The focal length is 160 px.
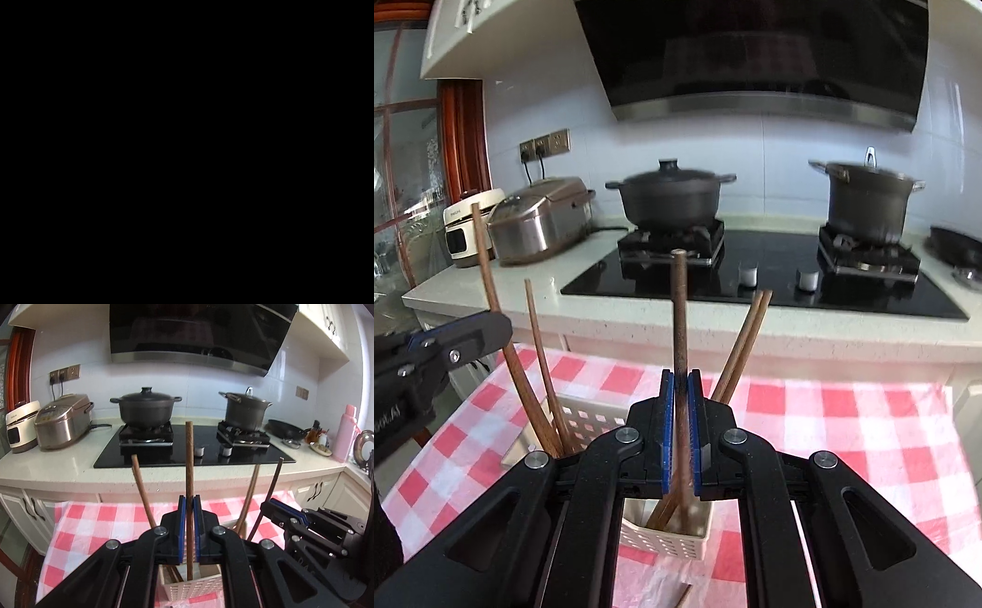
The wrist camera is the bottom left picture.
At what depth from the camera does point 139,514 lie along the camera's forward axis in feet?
1.33

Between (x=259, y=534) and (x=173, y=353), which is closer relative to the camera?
(x=259, y=534)

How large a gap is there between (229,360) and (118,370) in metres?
0.63

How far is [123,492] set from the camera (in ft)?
1.30

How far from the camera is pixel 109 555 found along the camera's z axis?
0.05 m

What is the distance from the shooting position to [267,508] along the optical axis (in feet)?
0.49

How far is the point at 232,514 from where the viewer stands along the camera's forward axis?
42.9 centimetres

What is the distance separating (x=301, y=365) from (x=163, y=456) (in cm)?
133.5

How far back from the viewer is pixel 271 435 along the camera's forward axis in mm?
914

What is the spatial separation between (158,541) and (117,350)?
846 mm

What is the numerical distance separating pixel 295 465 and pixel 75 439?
3.233 feet

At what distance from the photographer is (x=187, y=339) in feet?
2.01

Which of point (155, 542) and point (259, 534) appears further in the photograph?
point (259, 534)

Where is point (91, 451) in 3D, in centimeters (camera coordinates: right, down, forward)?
(-37.2, -1.9, 52.6)

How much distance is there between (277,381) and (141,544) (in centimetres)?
126.0

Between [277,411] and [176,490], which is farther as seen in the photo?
[277,411]

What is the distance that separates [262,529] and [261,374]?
875mm

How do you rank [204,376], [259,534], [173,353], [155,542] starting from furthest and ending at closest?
[204,376], [173,353], [259,534], [155,542]

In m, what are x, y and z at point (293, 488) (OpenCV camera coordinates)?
(0.482, 0.144, 0.579)

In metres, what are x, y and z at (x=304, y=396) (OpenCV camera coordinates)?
(1.023, -0.533, 1.004)

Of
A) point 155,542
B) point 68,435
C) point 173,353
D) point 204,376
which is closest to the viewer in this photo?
point 155,542

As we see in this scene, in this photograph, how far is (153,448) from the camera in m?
0.57

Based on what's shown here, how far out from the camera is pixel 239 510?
0.45 meters
